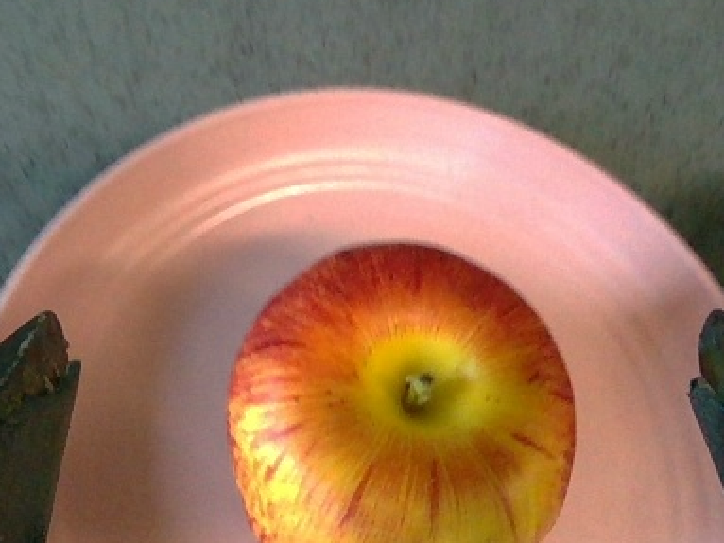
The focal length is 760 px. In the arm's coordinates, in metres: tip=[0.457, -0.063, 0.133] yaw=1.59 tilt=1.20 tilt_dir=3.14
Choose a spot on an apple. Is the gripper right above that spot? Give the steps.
Apple: pixel (401, 422)
Going straight down, the gripper lands at: (338, 423)
Offset right in the picture ≈ 0.012 m
Offset up in the picture ≈ 0.001 m
Picture right, in the arm's axes = (cos(yaw), sin(yaw)) = (cos(1.59), sin(1.59)) = (-0.019, 1.000)
Picture up, in the arm's axes = (-sin(yaw), cos(yaw)) = (-1.000, -0.019)
Move = offset right * picture right + offset up * picture up = 0.012 * (-0.019, 1.000) + 0.001 * (-1.000, -0.019) = (-0.001, 0.012) m
Goal = tip + move = (0.457, -0.063) + (-0.001, 0.012) = (0.456, -0.051) m
Length of the move = sqrt((-0.001)^2 + 0.012^2) = 0.012 m
Lined up (within 0.02 m)? 0.012 < 0.02, so yes
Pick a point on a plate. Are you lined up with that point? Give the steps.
Plate: pixel (267, 192)
Going straight down, the gripper lands at: (338, 423)
Offset right in the picture ≈ -0.013 m
Offset up in the picture ≈ 0.087 m
Picture right, in the arm's axes = (cos(yaw), sin(yaw)) = (cos(1.59), sin(1.59)) = (-0.019, 1.000)
Picture up, in the arm's axes = (-sin(yaw), cos(yaw)) = (-1.000, -0.019)
Move = offset right * picture right + offset up * picture up = -0.013 * (-0.019, 1.000) + 0.087 * (-1.000, -0.019) = (-0.087, -0.015) m
Goal = tip + move = (0.457, -0.063) + (-0.087, -0.015) = (0.370, -0.078) m
Length of the move = sqrt((-0.087)^2 + (-0.015)^2) = 0.088 m
Lined up (within 0.02 m)? 0.088 >= 0.02, so no
